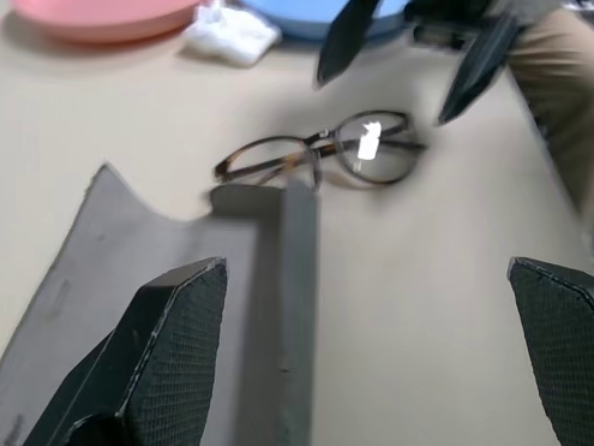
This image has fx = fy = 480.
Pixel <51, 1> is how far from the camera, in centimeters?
Approx. 47.3 cm

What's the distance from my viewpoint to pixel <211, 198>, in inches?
Approx. 10.2 in

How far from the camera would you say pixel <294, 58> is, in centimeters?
Approx. 38.9 cm

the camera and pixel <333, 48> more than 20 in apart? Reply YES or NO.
NO

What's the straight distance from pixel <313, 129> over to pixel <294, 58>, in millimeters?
Approx. 99 mm

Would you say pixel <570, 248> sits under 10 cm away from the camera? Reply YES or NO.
NO

